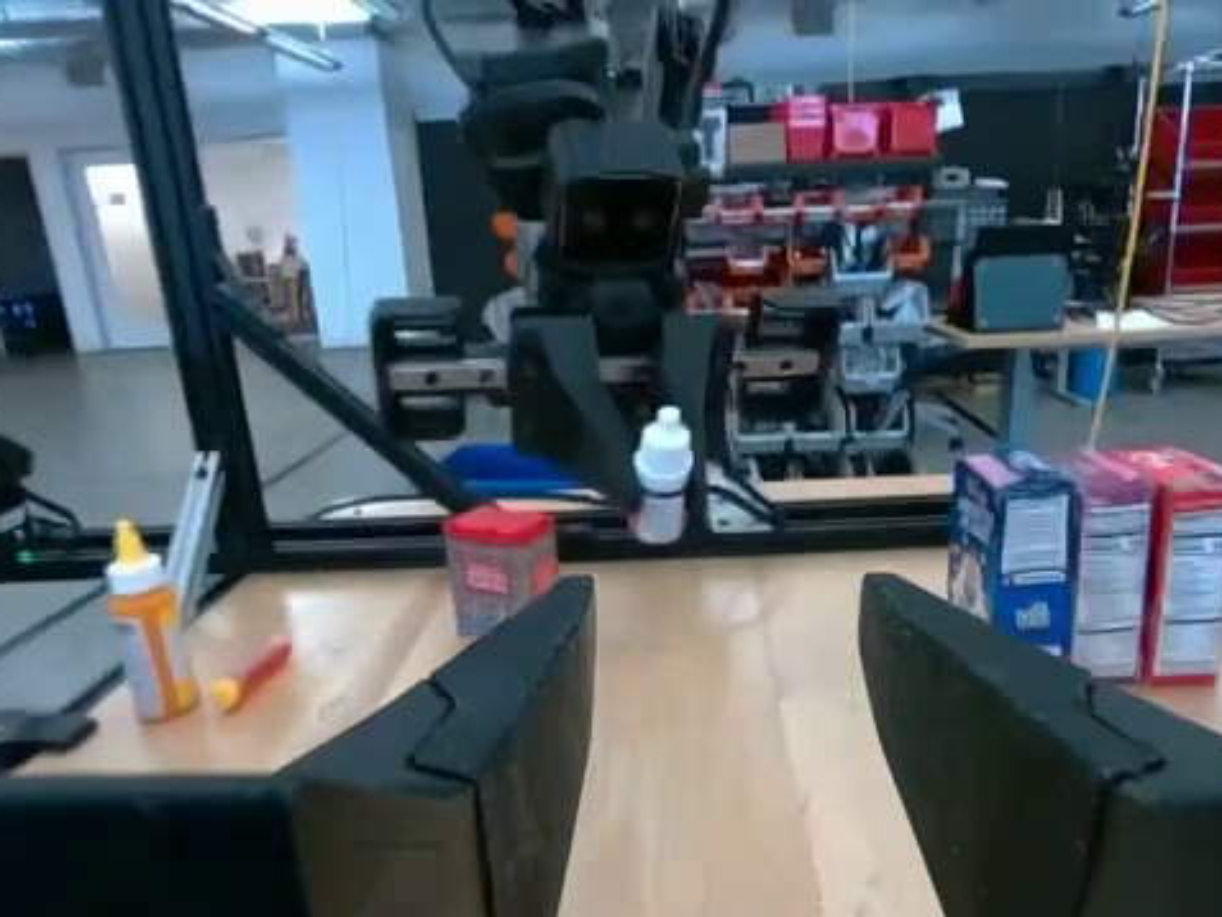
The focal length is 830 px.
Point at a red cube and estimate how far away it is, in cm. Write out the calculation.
Location: (503, 557)
Endpoints: (450, 574), (557, 565)
Apparent span = sqrt((557 - 450)^2 + (574 - 565)^2) = 107 px
Actual span ≈ 7.2 cm
Depth = focal length * actual span / apparent span = 830 * 7.2 / 107 = 55.9 cm
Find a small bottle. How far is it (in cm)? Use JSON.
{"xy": [662, 475], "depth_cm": 26.1}
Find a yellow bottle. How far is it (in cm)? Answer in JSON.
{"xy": [144, 623], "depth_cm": 47.1}
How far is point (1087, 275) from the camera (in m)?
2.544
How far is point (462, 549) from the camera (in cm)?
54.5
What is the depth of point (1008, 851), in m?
0.071
